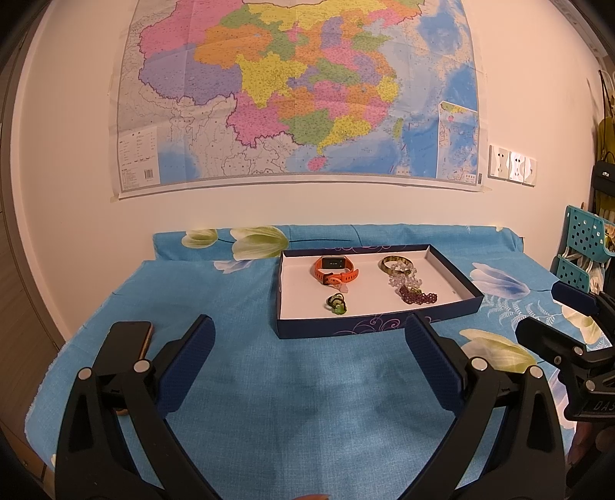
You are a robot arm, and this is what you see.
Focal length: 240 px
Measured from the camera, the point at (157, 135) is 40.6 cm away.
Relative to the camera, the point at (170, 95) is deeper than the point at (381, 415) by 20.1 cm.
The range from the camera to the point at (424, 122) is 42.2 cm.
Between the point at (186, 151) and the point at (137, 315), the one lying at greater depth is the point at (186, 151).
